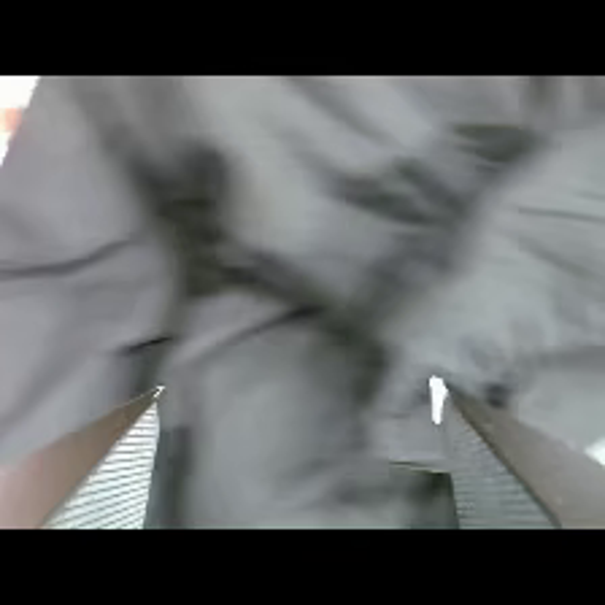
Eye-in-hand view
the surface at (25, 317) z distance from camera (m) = 0.314
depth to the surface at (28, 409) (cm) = 31.8
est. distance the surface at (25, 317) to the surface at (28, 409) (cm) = 4.5
